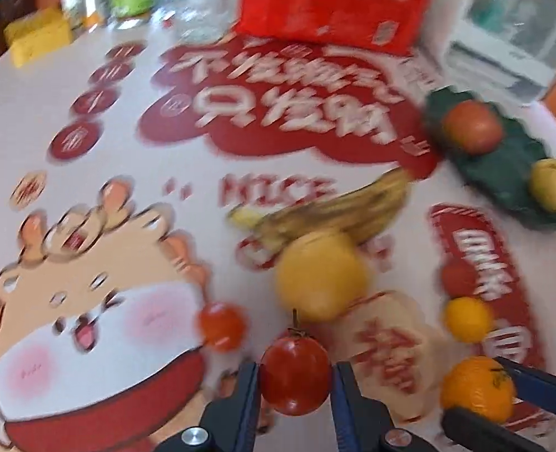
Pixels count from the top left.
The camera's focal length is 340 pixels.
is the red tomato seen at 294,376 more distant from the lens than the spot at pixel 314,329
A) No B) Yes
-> A
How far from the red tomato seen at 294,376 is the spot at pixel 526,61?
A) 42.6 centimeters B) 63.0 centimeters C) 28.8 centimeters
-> B
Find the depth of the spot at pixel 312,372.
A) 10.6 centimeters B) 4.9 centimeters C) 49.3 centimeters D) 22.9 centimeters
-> A
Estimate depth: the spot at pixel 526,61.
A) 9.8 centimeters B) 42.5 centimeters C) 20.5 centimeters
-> B
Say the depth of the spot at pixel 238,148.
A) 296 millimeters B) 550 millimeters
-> A
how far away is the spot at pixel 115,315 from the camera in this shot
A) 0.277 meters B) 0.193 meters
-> B
